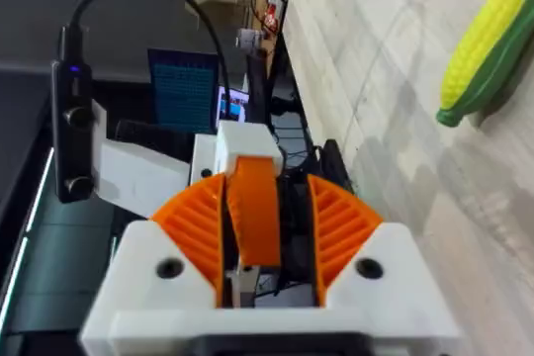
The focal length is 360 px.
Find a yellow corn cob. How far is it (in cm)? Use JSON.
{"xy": [491, 23], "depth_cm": 19.8}
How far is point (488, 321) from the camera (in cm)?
23.1
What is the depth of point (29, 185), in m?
2.855
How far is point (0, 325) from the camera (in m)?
2.353
